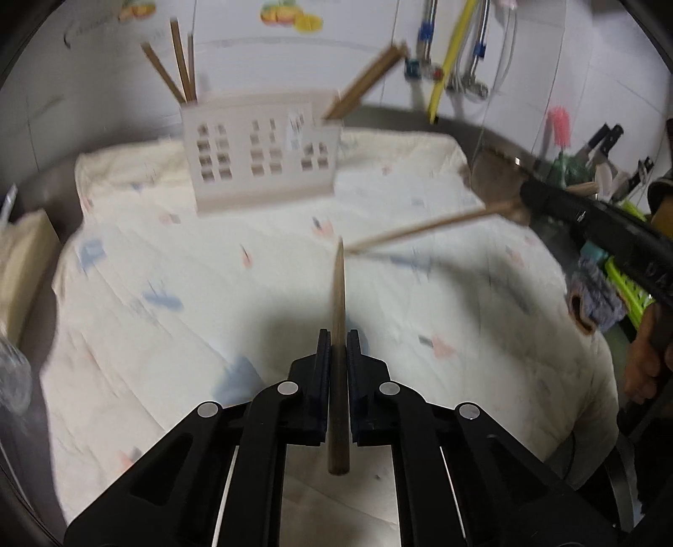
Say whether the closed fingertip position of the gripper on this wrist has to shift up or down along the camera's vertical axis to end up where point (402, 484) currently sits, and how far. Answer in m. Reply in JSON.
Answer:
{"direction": "down", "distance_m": 0.019}

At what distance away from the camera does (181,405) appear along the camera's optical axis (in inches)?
5.58

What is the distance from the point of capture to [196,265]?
0.771ft

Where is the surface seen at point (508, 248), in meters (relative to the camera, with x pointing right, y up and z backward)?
(0.250, 0.035, -0.325)

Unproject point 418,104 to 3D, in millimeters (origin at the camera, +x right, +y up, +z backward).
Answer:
(162, 343, -436)

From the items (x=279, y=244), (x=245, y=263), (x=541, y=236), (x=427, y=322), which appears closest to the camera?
(x=427, y=322)

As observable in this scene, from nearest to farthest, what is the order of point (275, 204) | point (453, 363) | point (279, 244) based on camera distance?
point (453, 363)
point (279, 244)
point (275, 204)

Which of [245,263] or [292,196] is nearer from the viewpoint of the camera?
[245,263]

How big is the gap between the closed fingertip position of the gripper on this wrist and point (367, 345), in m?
0.08

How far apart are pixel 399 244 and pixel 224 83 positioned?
13.73 inches

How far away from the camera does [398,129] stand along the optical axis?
0.44 m

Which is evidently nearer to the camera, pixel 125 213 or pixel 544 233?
pixel 125 213

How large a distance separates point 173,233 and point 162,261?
48 millimetres

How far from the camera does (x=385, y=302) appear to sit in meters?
0.23

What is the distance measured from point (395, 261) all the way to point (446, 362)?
122 mm

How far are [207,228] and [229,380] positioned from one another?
0.19 m

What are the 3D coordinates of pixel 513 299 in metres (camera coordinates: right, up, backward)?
(0.202, -0.032, -0.251)

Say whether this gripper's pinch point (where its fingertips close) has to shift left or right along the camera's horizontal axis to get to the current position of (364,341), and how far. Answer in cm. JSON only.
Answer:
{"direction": "right", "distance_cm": 2.1}

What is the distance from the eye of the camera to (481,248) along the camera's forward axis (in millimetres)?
312

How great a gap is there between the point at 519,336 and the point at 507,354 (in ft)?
0.11

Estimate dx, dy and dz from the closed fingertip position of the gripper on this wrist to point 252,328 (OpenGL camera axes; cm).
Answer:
(-7.0, -1.1, -6.8)

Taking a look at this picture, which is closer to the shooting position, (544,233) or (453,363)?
(453,363)

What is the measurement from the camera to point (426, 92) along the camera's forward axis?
0.42 m

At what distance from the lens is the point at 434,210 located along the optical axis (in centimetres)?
36.4

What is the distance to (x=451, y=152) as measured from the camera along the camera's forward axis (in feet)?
1.64

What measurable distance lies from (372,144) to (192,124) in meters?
0.32

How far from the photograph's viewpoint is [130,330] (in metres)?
0.17
